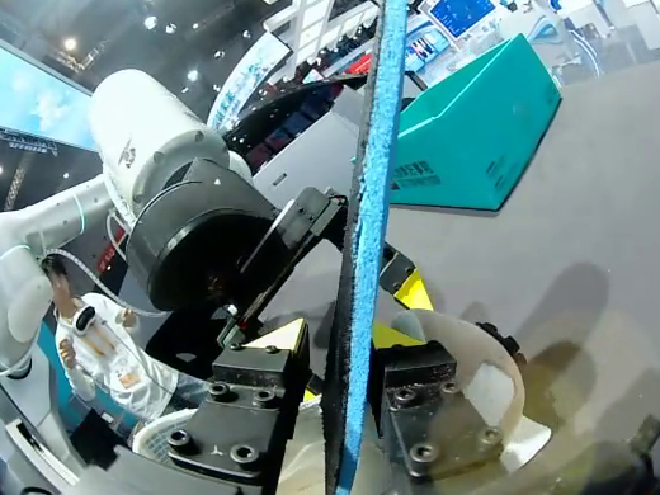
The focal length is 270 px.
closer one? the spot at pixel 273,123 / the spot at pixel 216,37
The spot at pixel 273,123.
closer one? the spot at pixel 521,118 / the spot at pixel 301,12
The spot at pixel 521,118.
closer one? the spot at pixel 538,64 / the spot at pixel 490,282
The spot at pixel 490,282.
